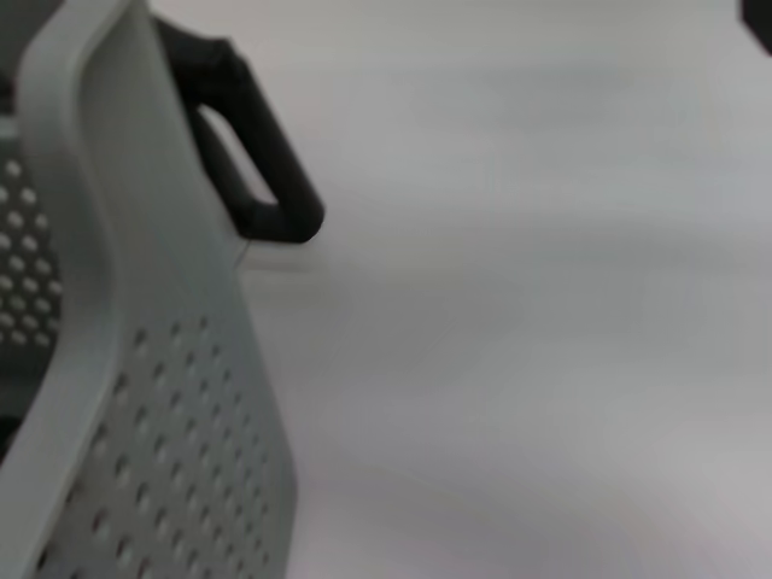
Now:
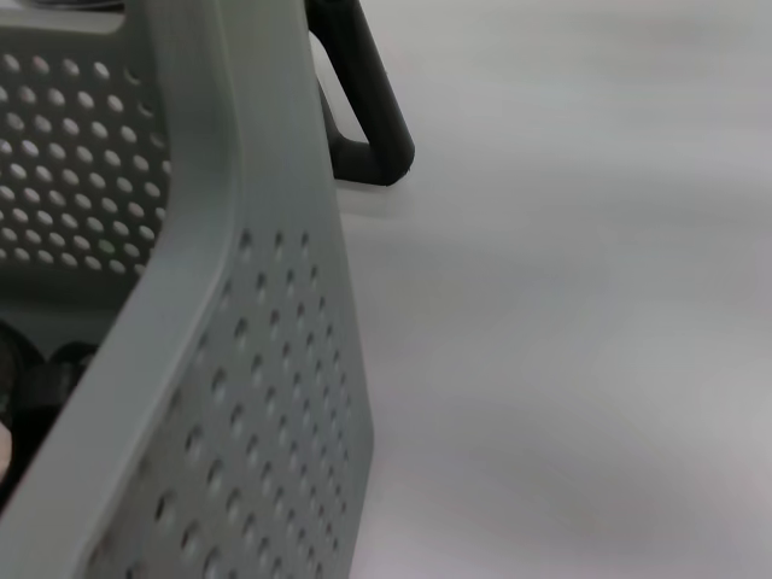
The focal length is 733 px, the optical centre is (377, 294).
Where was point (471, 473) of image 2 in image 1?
[390, 512]
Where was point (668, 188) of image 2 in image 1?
[560, 229]
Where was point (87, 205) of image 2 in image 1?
[9, 286]
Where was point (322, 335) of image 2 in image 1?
[230, 404]
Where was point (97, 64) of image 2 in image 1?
[9, 163]
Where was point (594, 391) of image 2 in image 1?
[498, 424]
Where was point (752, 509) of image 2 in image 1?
[641, 523]
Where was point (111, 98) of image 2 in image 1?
[25, 192]
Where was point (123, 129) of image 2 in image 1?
[38, 219]
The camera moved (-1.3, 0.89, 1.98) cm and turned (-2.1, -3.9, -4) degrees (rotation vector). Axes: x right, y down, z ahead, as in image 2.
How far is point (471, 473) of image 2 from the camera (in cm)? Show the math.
Same point in image 1: (390, 512)
Lens distortion: small
Corrected for the turn = (390, 512) rotated by (2.1, 3.9, 4) degrees = (425, 486)
Shift in x = 425 − 471 = -46 px
Pixels from centre = 425 − 377 = 48 px
Depth = (focal length × move right − pixels from centre × move ahead) ÷ shift = (733 × (-1.3) − 48 × 1.98) ÷ (-46) = (-952.9 − 95.04) ÷ (-46) = -1047.94 ÷ (-46) = 22.8 cm
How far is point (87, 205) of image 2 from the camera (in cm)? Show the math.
Same point in image 1: (9, 286)
Lens distortion: small
Corrected for the turn = (9, 286) rotated by (2.1, 3.9, 4) degrees = (71, 237)
Shift in y = 237 − 205 = 32 px
Pixels from centre = 237 − 294 = -57 px
Depth = (focal length × move down − pixels from centre × move ahead) ÷ shift = (733 × 0.89 − (-57) × 1.98) ÷ 32 = (652.37 − (-112.86)) ÷ 32 = 765.23 ÷ 32 = 23.9 cm
